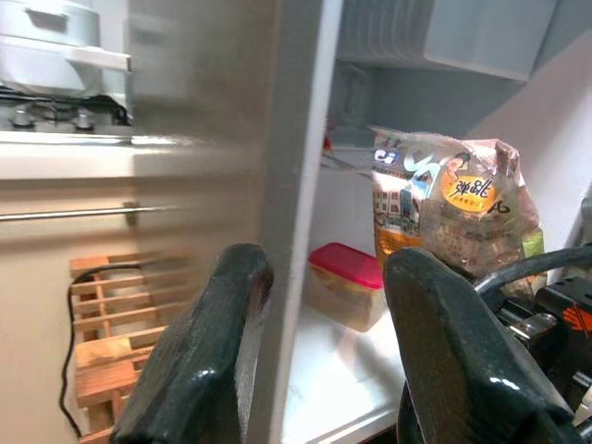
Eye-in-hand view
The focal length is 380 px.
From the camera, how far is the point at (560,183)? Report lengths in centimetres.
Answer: The depth is 41.7 cm.
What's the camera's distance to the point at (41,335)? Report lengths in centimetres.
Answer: The point at (41,335) sits about 59.3 cm away.
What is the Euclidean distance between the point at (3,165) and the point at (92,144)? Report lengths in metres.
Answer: About 0.111 m, straight-line.
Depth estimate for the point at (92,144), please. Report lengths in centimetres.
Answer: Close to 55.0 cm.
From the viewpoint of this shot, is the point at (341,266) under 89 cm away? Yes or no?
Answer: yes
